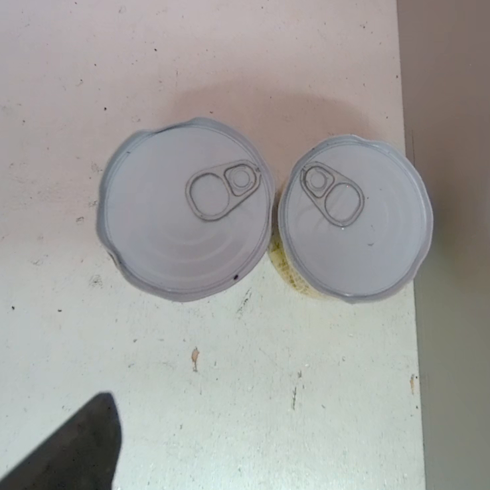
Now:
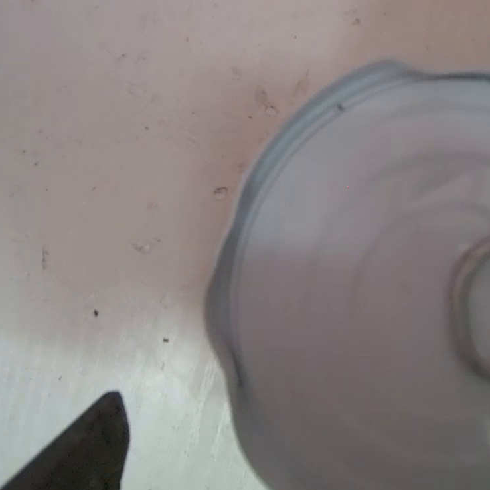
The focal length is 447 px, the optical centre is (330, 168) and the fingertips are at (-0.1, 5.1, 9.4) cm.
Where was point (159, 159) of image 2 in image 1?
[41, 211]
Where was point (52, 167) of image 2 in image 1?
out of view
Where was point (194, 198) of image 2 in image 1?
[64, 227]
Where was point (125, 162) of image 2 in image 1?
[20, 218]
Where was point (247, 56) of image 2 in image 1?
[82, 149]
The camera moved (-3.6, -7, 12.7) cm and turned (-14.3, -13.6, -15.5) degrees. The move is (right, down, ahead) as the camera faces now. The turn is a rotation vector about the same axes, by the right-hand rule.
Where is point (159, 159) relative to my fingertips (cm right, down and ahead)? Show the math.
Match in image 1: (41, 211)
Lens distortion: small
Corrected for the turn = (41, 211) rotated by (14.3, 13.6, 15.5) degrees = (181, 42)
Disparity in y = 42 − 159 = -117 px
Pixels from centre = 42 − 168 = -126 px
Depth = (focal length × move down − pixels from centre × move ahead) ÷ disparity = (447 × (-7) − (-126) × 12.7) ÷ (-117) = (-3129 − (-1600.2)) ÷ (-117) = -1528.8 ÷ (-117) = 13.1 cm
Right of the camera = (x − centre x) × depth ÷ focal length = (159 − 330) × 13.1 ÷ 447 = -5.0 cm
Down from the camera = (y − centre y) × depth ÷ focal length = (159 − 168) × 13.1 ÷ 447 = -0.3 cm
Offset = (right, down, depth) − fingertips = (-5.0, -0.3, 13.1) − (-0.1, 5.1, 9.4) = (-4.9, -5.4, 3.7) cm
Between the fingers? no
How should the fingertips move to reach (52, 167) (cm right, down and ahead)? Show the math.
Match in image 1: out of view, so can't triangulate
Depth ≈ 12.5 cm
Right of the camera = (x − centre x) × depth ÷ focal length = (52 − 330) × 12.5 ÷ 447 = -7.8 cm
Down from the camera = (y − centre y) × depth ÷ focal length = (167 − 168) × 12.5 ÷ 447 = 0.0 cm
Offset = (right, down, depth) − fingertips = (-7.8, 0.0, 12.5) − (-0.1, 5.1, 9.4) = (-7.7, -5.1, 3.1) cm
Between the fingers? no
